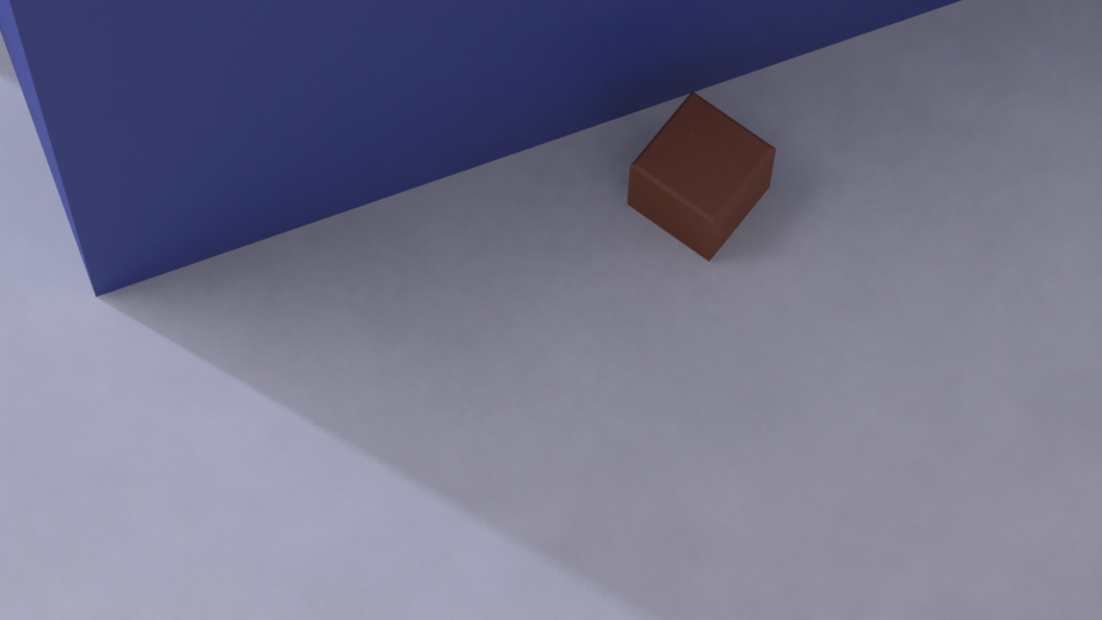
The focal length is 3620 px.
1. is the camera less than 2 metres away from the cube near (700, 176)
Yes.
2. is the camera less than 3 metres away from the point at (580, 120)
Yes.
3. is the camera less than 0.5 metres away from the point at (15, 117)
No.
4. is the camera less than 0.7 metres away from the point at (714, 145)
No.
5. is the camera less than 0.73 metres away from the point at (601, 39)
No.
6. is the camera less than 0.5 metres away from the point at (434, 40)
No.
